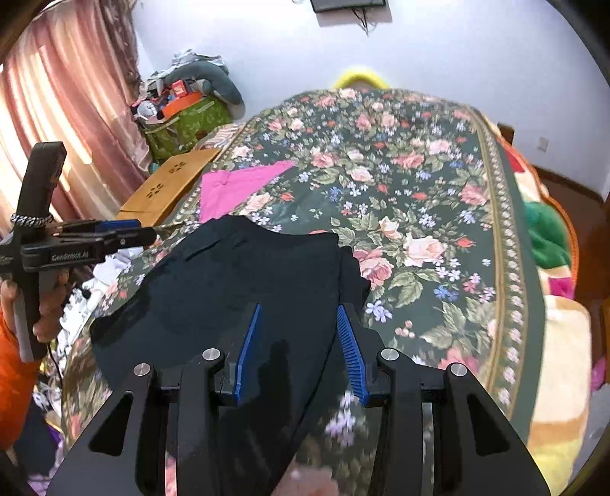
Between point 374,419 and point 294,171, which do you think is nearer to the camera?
point 374,419

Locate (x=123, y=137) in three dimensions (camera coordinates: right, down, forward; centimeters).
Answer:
(-134.5, -89.8, 128.4)

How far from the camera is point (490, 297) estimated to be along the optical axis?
0.17 meters

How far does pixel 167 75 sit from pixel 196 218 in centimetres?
155.4

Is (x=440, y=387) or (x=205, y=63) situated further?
(x=205, y=63)

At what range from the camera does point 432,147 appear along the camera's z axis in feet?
1.27

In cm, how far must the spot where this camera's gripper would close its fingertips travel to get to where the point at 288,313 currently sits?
5.7

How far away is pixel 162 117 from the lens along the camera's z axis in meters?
1.23

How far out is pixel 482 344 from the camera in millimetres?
147

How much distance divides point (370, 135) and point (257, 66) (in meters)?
1.28

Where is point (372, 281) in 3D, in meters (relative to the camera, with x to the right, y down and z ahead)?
(0.083, 0.031, 0.251)

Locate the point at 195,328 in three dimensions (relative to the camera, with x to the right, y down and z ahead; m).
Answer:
(-0.086, 0.063, 0.178)

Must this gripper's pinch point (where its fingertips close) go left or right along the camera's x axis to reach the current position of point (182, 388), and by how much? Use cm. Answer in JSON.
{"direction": "left", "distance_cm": 3.6}

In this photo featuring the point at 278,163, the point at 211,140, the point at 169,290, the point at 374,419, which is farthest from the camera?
the point at 211,140

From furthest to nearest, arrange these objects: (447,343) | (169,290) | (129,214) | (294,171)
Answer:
(129,214), (294,171), (169,290), (447,343)

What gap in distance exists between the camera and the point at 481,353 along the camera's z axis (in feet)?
0.47

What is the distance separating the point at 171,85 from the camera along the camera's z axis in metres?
1.19

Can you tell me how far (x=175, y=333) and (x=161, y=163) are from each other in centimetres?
194.0

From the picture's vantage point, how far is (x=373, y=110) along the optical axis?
52.6 centimetres

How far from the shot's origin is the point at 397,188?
0.35 m

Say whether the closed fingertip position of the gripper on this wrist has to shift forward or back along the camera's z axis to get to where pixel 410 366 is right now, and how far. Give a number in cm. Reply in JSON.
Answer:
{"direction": "back", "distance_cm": 6.1}

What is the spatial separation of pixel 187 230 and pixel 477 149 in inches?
24.13

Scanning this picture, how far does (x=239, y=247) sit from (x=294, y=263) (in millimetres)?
68

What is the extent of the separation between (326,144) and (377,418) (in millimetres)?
586

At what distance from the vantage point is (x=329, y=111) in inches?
23.01

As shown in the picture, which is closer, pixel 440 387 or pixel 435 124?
pixel 440 387

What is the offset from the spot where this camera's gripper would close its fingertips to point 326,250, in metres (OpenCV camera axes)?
(0.027, -0.040, 0.106)
